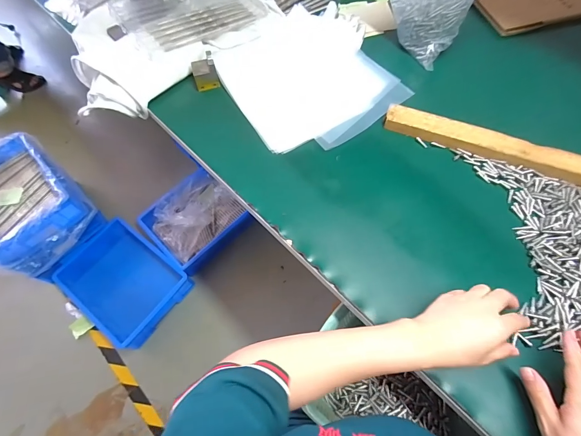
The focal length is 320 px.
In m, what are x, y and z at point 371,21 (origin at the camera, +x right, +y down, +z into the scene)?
(0.167, -0.409, 0.655)

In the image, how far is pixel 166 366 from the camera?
1077 millimetres

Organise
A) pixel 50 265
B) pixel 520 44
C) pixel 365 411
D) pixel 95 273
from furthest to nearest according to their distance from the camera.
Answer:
1. pixel 95 273
2. pixel 50 265
3. pixel 520 44
4. pixel 365 411

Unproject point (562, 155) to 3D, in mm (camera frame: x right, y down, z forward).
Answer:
(411, -95, 477)

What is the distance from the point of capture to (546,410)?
322 millimetres

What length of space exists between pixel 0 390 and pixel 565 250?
5.467ft

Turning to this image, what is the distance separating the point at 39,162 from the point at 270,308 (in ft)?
3.041

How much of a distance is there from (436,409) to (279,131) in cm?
49.4

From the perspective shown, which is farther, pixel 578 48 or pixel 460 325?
pixel 578 48

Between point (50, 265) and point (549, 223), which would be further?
point (50, 265)

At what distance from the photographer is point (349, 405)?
18.37 inches

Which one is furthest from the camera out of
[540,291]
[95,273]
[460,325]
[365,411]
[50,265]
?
[95,273]

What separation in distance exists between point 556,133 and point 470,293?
48.1cm

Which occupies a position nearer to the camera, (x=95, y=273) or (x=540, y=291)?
(x=540, y=291)

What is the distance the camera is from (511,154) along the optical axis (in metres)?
0.484

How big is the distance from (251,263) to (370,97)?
0.716 m

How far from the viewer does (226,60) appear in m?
0.615

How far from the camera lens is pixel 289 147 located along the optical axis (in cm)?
52.5

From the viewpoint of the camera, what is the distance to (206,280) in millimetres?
1163

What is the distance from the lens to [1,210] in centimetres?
108.2

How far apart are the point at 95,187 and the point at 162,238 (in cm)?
81.7

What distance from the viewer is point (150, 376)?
1058 millimetres

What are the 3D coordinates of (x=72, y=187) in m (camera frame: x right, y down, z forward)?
(-0.765, -0.108, 1.107)
